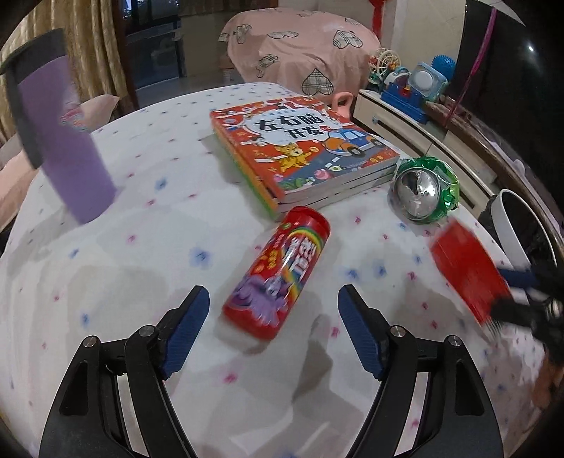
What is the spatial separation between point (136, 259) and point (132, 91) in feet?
7.008

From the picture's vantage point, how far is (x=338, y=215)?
0.181m

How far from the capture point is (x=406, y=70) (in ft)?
2.792

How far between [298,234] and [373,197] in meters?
0.109

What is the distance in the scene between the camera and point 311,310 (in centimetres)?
13.3

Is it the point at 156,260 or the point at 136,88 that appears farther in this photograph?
the point at 136,88

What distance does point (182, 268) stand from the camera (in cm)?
14.6

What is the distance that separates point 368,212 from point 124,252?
21.6 centimetres

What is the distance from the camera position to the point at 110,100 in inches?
42.22

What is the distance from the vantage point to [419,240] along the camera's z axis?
170 millimetres

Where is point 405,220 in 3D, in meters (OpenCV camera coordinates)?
(0.130, -0.010, 0.183)

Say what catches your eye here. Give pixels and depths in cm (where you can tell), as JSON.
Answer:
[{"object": "spotted tablecloth", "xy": [159, 247], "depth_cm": 15.5}, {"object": "red candy tube", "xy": [279, 278], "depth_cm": 11.9}, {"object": "crushed green can", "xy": [427, 190], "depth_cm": 16.4}, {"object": "dark liner", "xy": [526, 226]}, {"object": "carton", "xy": [469, 268]}, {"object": "picture books", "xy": [303, 148], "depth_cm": 19.2}]

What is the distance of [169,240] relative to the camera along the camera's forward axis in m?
0.159

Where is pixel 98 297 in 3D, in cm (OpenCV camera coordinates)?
(-13.4, 5.2, 12.4)

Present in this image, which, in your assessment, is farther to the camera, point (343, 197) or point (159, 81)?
point (159, 81)

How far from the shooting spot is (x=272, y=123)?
0.724ft

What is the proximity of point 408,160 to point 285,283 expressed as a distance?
7.45 inches

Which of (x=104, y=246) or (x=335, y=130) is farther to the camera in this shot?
(x=335, y=130)
